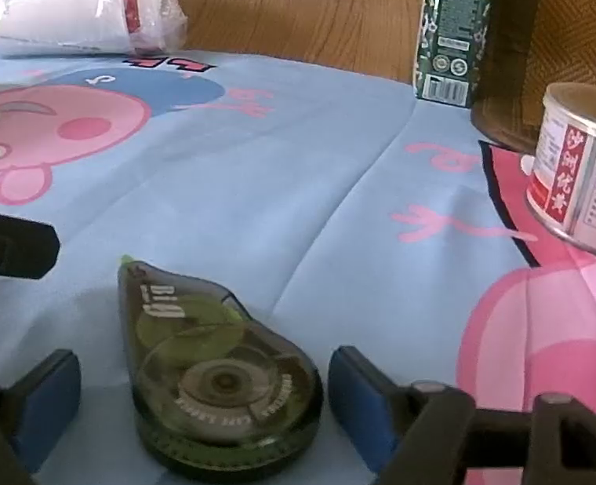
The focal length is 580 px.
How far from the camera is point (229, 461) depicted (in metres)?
0.119

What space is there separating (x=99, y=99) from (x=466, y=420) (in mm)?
314

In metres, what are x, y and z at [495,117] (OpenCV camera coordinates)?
(0.129, -0.079, 0.360)

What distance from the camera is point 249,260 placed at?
208 millimetres

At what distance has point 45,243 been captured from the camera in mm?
161

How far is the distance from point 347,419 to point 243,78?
0.994 feet

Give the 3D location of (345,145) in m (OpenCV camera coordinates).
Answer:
(0.025, -0.050, 0.302)

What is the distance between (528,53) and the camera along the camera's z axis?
0.410m

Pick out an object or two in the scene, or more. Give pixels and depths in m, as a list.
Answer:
- green correction tape dispenser [217, 374]: 0.131 m

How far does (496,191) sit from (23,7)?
1.170ft

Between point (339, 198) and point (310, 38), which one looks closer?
point (339, 198)

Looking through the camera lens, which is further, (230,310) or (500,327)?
(500,327)

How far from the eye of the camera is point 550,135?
239 millimetres

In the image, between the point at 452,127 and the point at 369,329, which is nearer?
the point at 369,329

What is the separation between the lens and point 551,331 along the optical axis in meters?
0.183

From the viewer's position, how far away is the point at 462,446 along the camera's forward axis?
3.14 inches

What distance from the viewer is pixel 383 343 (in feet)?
0.578

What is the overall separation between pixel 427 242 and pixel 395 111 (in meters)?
0.160
